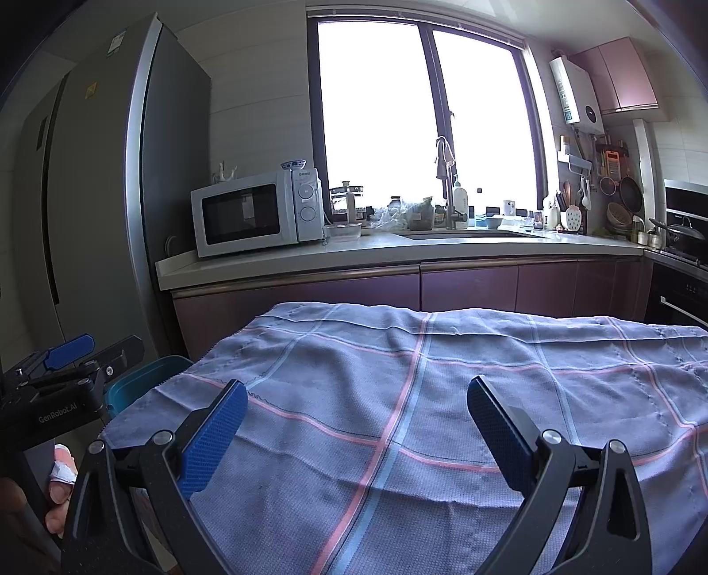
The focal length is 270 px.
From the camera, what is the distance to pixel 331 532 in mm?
125

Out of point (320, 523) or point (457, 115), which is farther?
point (457, 115)

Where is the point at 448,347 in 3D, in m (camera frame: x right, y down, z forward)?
(0.119, 0.054, 0.333)

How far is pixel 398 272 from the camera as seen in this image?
0.705 m

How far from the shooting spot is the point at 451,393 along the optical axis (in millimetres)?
252

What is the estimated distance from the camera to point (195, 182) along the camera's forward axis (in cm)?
89.9

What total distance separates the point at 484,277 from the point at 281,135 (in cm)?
105.3

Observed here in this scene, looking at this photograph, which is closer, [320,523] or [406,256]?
[320,523]

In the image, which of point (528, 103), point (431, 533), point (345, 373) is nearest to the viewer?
point (431, 533)

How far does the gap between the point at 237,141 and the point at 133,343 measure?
125.7 centimetres

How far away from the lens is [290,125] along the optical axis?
1.028 meters

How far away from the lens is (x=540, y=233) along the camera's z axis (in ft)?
3.536

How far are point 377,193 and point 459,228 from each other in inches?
17.44

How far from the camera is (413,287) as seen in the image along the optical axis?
2.373ft

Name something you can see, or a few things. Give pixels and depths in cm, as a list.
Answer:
- cloth [421,398]: 25.1 cm

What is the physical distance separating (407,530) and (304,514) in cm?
6.8

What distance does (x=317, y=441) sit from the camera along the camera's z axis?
205 mm

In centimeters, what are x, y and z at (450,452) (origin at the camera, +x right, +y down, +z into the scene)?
(7.5, 11.5, 18.2)
